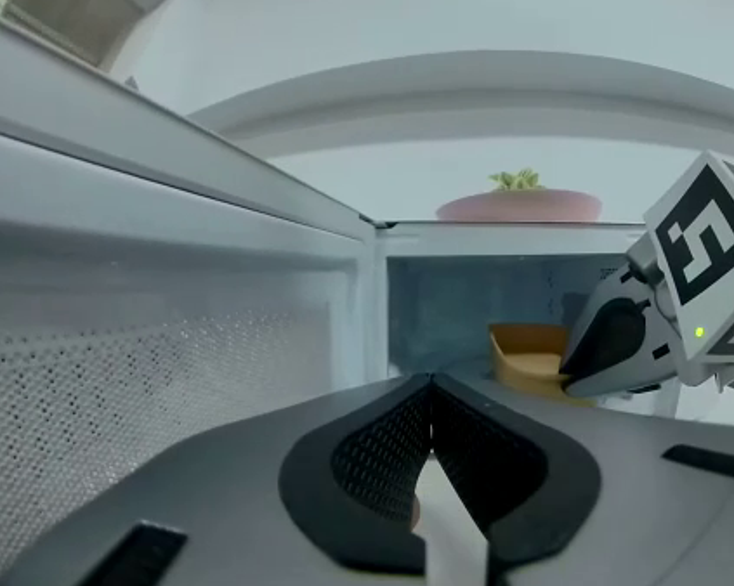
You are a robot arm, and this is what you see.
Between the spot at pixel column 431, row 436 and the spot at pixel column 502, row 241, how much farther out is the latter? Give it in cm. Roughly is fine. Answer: 11cm
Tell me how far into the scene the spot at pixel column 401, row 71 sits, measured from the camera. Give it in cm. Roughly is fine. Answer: 53cm
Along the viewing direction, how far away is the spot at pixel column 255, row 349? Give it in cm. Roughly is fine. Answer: 12cm
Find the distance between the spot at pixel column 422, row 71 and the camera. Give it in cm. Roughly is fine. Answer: 52cm
